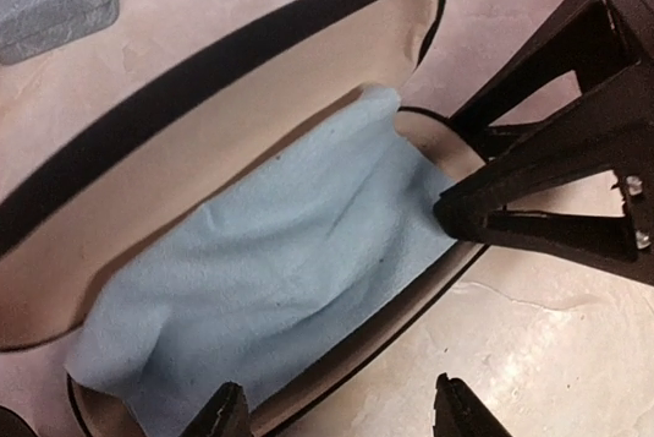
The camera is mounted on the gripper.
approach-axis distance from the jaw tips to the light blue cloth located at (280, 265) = 4.3 cm
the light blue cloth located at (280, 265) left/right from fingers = 1.8 cm to the left
